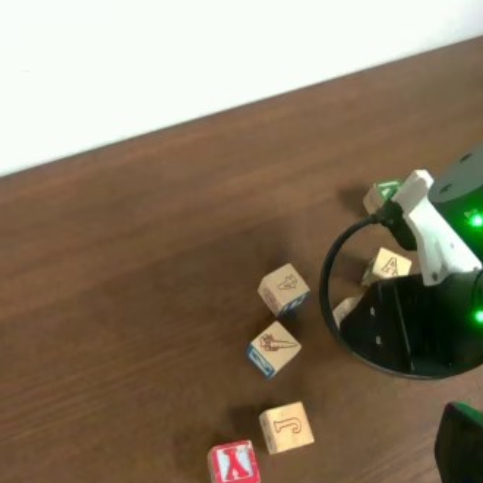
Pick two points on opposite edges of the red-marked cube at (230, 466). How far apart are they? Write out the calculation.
Physical size ≈ 3.3 cm
Endpoints: (211, 470), (255, 462)
Size in pixels = √((255 − 211)² + (470 − 462)²) = 45 px
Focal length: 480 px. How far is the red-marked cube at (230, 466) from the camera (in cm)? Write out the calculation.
Depth = focal length × physical size / size in pixels = 480 × 3.3 / 45 = 35.2 cm
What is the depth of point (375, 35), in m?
0.550
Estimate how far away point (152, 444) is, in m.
0.370
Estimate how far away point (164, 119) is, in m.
0.516
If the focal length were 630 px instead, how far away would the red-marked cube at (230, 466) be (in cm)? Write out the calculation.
Depth = focal length × physical size / size in pixels = 630 × 3.3 / 45 = 46.2 cm
